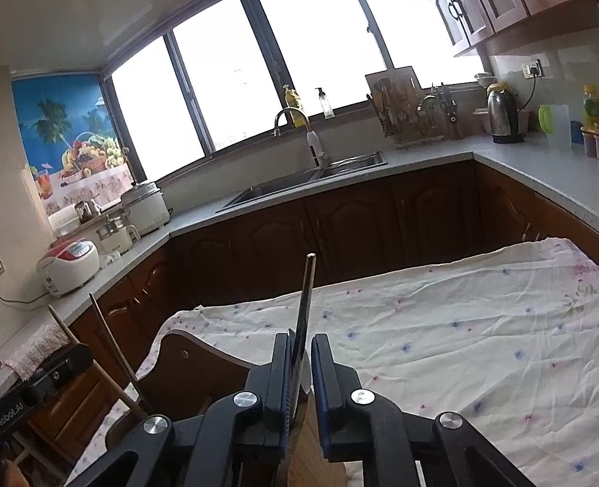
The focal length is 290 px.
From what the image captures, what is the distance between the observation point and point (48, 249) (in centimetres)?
112.8

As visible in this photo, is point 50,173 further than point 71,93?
No

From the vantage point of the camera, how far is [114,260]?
1.259 metres

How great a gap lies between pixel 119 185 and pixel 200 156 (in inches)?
26.36

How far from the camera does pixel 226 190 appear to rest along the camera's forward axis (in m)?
1.907

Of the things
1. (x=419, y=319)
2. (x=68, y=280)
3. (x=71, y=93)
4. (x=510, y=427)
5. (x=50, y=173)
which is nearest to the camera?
(x=510, y=427)

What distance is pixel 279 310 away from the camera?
476 millimetres

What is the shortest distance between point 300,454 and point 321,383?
72mm

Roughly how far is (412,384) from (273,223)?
1.038 m

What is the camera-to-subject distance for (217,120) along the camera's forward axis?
1.849m

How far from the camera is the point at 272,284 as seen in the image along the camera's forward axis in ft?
4.537

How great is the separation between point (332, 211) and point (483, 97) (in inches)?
45.49

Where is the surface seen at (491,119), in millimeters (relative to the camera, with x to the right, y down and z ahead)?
(813, -542, 962)

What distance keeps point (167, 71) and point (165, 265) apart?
148.3 centimetres

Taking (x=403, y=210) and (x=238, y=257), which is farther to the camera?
(x=238, y=257)

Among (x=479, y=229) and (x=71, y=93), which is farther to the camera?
(x=71, y=93)

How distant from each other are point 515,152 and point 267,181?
1.393 m

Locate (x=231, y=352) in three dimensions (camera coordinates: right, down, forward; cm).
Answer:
(-10.7, 16.8, 42.3)

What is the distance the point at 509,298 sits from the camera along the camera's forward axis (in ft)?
1.029

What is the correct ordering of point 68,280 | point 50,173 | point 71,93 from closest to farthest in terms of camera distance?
point 68,280 < point 50,173 < point 71,93

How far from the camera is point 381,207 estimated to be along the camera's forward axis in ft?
3.706

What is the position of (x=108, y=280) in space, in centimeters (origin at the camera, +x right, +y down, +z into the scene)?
(-76.3, 13.3, 98.2)

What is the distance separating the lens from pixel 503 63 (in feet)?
3.772
